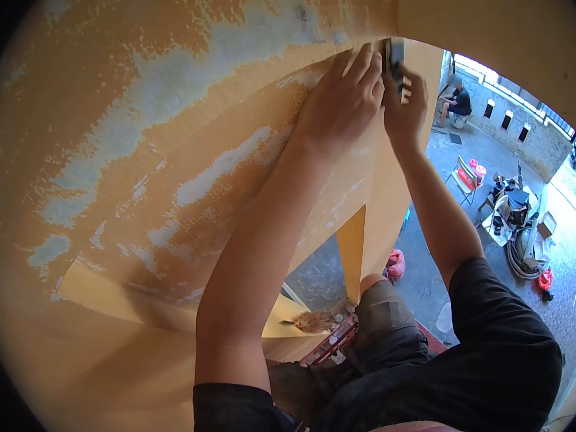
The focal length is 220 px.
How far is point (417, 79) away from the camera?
235 mm

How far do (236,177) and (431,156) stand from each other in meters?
3.899

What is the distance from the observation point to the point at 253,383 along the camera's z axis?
0.601 ft

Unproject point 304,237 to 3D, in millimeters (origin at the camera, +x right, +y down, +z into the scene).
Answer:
(31, 41, 425)

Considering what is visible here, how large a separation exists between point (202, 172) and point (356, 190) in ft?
1.067

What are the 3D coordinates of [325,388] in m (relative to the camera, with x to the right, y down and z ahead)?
(0.084, 0.438, 0.427)

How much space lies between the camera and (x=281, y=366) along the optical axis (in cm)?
60.3

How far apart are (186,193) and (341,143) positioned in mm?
176

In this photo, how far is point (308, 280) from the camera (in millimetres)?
2648

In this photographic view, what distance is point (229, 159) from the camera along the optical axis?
0.717 ft

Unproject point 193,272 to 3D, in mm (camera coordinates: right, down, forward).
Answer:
(-133, 78, 283)

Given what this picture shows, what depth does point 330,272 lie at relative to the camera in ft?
8.590

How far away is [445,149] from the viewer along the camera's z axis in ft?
10.258

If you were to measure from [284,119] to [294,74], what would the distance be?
0.053 metres

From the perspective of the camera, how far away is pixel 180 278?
0.900 feet

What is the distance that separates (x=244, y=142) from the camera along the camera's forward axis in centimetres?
21.7

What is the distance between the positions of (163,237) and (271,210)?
12.7 cm
